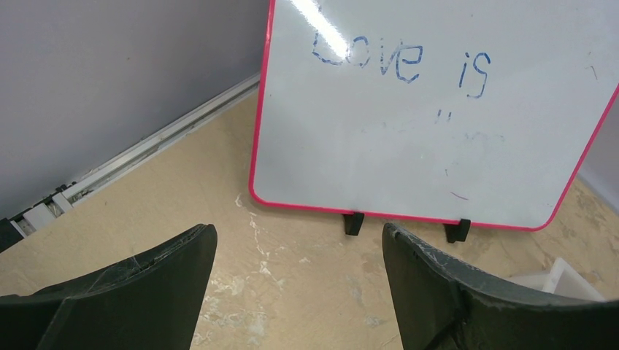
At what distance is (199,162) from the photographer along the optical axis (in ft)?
1.278

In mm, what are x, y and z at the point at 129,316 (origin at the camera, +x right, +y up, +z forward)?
(-46, -34, 77)

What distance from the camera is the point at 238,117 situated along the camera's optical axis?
42.5cm

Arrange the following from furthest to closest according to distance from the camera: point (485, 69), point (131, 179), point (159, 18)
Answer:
point (131, 179)
point (485, 69)
point (159, 18)

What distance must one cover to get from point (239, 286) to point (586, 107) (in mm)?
455

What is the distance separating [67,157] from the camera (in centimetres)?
35.2

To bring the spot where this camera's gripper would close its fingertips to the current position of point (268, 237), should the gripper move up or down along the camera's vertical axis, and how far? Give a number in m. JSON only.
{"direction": "down", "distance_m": 0.046}

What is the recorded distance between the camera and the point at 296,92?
324 mm

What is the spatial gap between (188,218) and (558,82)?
45.0cm

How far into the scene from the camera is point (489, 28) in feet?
1.053

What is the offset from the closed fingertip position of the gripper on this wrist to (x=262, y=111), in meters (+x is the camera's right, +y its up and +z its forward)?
(-0.047, 0.094, 0.180)

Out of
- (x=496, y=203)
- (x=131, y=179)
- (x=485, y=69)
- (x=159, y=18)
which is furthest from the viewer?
(x=496, y=203)

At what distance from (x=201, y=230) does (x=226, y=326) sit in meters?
0.248

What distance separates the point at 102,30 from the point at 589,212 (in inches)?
28.79

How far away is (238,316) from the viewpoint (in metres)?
0.337

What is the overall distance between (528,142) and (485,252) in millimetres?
166

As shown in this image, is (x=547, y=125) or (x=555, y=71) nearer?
(x=555, y=71)

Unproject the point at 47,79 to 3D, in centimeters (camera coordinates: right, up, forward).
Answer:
(-23.8, 8.7, 27.6)

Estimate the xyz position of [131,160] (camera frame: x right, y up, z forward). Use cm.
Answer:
(-22.8, 2.2, 38.7)

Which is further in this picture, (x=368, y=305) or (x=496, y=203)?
(x=496, y=203)

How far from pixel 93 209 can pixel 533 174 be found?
1.720 ft

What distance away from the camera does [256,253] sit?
0.367m

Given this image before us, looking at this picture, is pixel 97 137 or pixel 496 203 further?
pixel 496 203

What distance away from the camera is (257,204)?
0.388 meters

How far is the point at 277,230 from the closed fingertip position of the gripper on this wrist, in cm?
24.1

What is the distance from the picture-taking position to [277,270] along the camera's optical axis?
365mm

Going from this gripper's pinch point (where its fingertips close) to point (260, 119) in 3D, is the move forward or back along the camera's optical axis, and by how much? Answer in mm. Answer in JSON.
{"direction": "forward", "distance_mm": 183}
